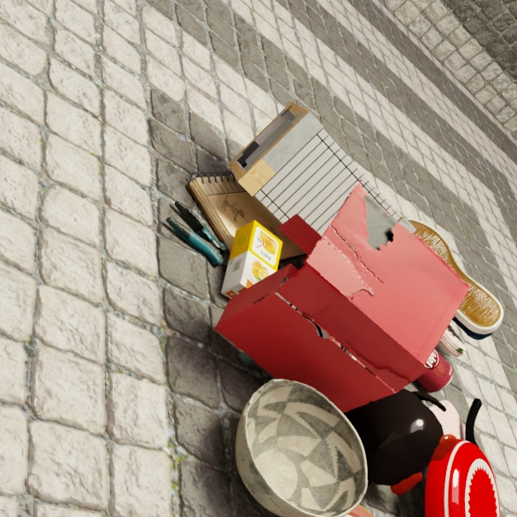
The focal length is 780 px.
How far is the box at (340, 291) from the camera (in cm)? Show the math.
Edge pixels: (399, 221), (275, 378)
Actual span: about 24.4 cm
Span in pixels = sqrt((399 - 275)^2 + (378 - 221)^2) = 200 px
Distance from the camera = focal length * actual span / span in pixels = 780 * 24.4 / 200 = 95.2 cm
